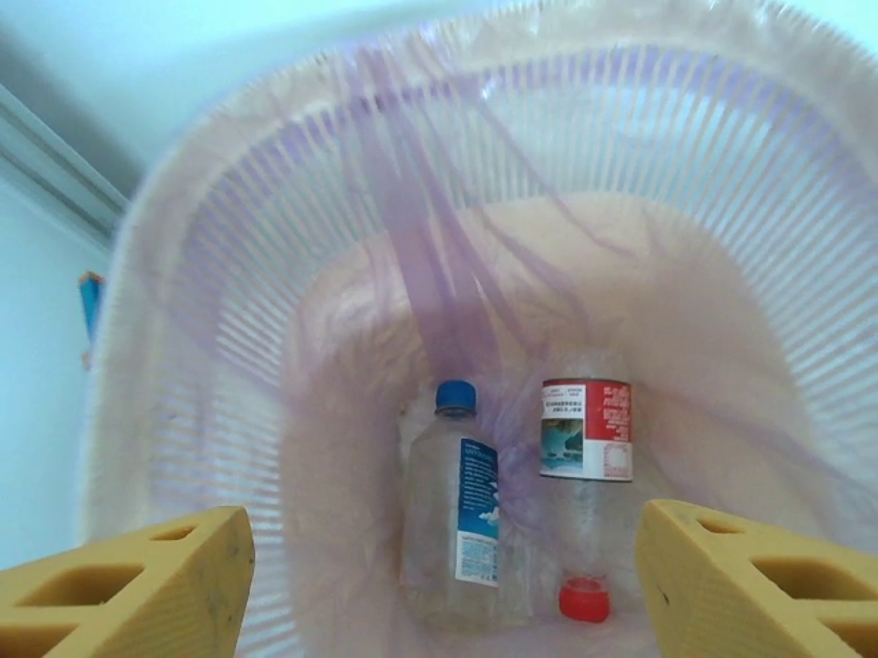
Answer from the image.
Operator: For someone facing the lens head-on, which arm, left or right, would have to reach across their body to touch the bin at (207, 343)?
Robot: Left.
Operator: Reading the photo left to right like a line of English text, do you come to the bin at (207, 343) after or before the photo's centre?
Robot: Before.
